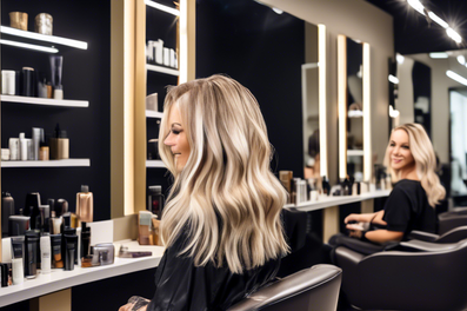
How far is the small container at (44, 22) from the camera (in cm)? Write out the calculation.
Edge pixels: (44, 12), (44, 34)
Actual size: about 8.4 cm
Size in pixels = 34 - 12 = 22 px
Focal length: about 560 px
Depth = focal length * actual size / size in pixels = 560 * 8.4 / 22 = 213.8 cm
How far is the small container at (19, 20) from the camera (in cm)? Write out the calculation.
Edge pixels: (18, 11), (18, 29)
Actual size: about 6.5 cm
Size in pixels = 29 - 11 = 18 px
Depth = focal length * actual size / size in pixels = 560 * 6.5 / 18 = 202.2 cm
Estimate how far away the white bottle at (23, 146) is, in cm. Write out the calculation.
Edge pixels: (22, 132), (24, 160)
Actual size: about 10.4 cm
Size in pixels = sqrt((24 - 22)^2 + (160 - 132)^2) = 28 px
Depth = focal length * actual size / size in pixels = 560 * 10.4 / 28 = 208.0 cm
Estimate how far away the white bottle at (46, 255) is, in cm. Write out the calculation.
Edge pixels: (45, 234), (46, 273)
Actual size: about 12.6 cm
Size in pixels = sqrt((46 - 45)^2 + (273 - 234)^2) = 39 px
Depth = focal length * actual size / size in pixels = 560 * 12.6 / 39 = 180.9 cm
